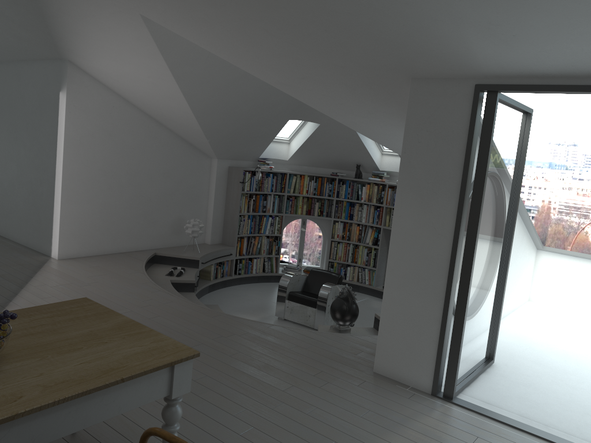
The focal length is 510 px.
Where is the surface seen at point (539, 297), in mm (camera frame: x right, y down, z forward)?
(3424, 1286, 7167)

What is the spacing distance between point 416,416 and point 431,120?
2.19 metres

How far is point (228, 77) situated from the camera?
6.25 meters

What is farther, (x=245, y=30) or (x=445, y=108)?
(x=245, y=30)

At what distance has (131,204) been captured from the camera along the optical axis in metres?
7.58

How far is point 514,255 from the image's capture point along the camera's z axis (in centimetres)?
623

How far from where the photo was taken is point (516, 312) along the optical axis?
661 centimetres

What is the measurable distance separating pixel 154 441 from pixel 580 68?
349 cm

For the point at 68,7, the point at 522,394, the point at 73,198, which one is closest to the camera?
the point at 522,394

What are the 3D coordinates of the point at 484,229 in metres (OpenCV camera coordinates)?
(8.55, 1.07, 23.14)

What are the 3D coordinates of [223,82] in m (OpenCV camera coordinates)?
(-0.89, -1.53, 6.32)

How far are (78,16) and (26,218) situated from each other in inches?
135

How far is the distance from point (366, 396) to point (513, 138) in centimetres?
1674

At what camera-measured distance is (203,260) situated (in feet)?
26.2

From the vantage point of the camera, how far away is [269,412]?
3.50m

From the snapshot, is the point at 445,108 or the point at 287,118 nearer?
the point at 445,108

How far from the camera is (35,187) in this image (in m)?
7.13

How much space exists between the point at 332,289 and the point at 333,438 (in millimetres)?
3849

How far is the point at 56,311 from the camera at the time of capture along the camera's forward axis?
2776 millimetres

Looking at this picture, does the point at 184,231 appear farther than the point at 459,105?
Yes

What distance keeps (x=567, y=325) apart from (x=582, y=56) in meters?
4.24

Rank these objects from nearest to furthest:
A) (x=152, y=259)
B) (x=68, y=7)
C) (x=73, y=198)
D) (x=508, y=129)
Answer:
(x=68, y=7) < (x=73, y=198) < (x=152, y=259) < (x=508, y=129)

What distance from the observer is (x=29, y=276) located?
5963 mm
